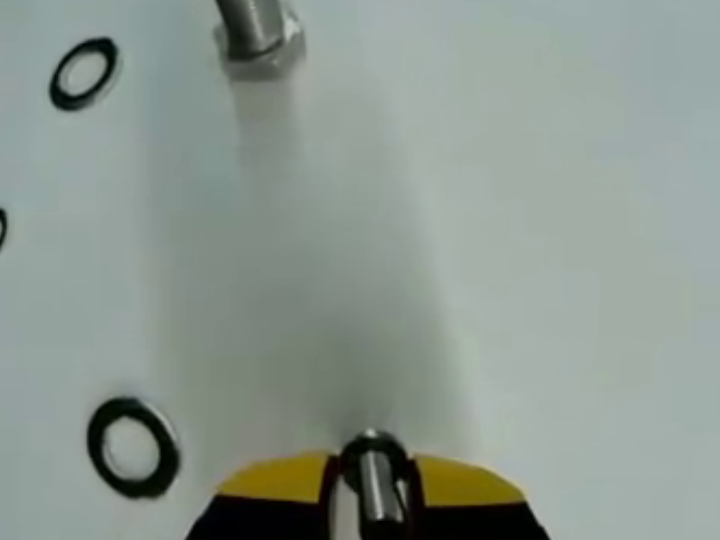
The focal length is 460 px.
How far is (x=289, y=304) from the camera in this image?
5.43 inches

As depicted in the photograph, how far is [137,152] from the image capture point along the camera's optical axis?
145 millimetres

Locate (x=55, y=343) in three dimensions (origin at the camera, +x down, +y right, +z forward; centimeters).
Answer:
(2.6, -10.6, 13.4)

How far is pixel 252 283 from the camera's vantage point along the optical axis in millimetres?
139

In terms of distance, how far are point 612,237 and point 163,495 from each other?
174 millimetres

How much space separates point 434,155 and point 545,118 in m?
0.045

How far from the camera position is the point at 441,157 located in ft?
0.480

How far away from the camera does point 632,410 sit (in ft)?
0.438

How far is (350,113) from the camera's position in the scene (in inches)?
5.83

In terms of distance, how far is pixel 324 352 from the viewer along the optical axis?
136 millimetres

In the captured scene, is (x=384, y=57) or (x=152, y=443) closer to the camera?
(x=152, y=443)

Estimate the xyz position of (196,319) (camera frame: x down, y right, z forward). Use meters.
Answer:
(0.016, -0.051, 0.137)

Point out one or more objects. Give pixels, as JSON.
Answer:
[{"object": "small steel bolt", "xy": [380, 493]}]

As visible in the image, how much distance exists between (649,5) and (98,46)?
0.251 metres

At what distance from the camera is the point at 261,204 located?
143 millimetres

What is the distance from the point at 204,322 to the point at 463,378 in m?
0.081
